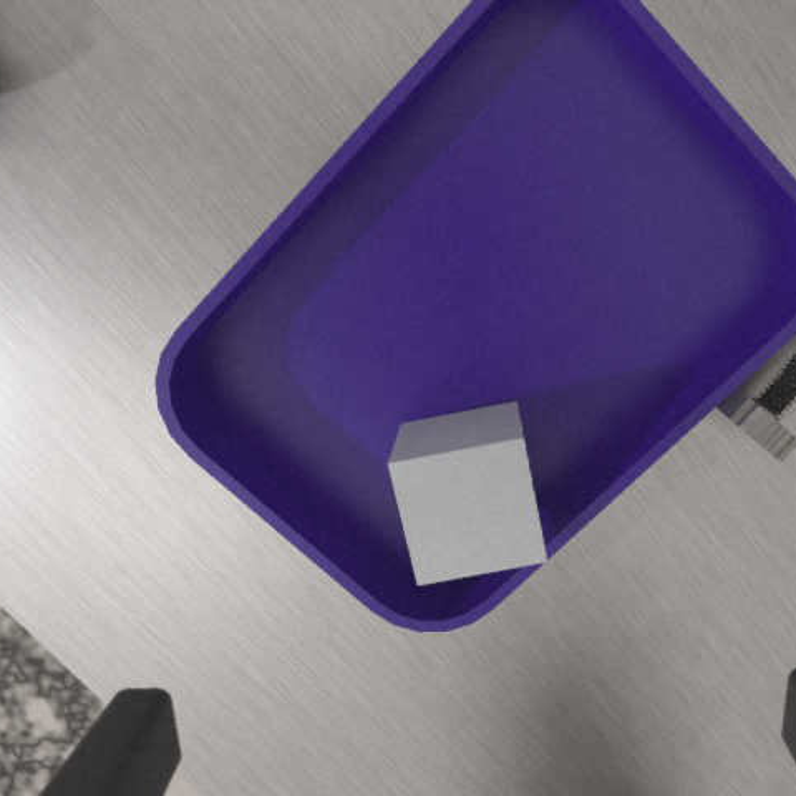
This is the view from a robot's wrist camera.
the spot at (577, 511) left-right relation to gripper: right
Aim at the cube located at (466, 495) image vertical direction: up
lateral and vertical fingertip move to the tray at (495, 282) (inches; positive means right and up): [0, 2]
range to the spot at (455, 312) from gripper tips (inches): 3
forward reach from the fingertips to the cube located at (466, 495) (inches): 2
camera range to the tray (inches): 7
